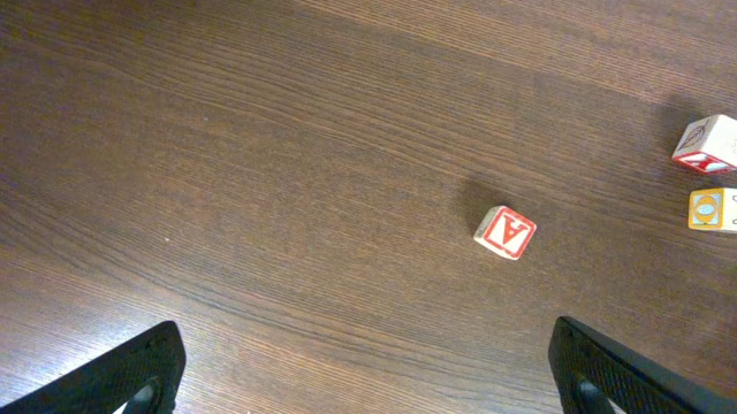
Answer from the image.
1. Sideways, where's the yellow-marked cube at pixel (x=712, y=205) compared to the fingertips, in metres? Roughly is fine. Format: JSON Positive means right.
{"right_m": 0.25}
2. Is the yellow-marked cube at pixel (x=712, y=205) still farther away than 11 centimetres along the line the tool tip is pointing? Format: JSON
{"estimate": true}
